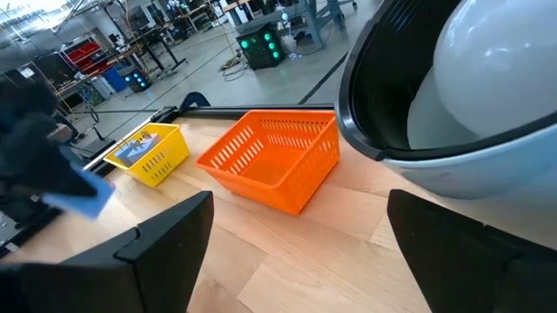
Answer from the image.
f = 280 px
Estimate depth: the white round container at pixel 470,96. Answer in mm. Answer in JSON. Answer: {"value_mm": 94}
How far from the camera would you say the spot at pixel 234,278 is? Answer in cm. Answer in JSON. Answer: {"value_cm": 25.6}
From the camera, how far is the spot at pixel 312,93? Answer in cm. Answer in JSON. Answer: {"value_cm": 249.3}
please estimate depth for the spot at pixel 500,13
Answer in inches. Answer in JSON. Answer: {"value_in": 3.3}
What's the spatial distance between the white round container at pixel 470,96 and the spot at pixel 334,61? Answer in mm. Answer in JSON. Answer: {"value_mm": 2943}
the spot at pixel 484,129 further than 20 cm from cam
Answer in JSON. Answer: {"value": false}
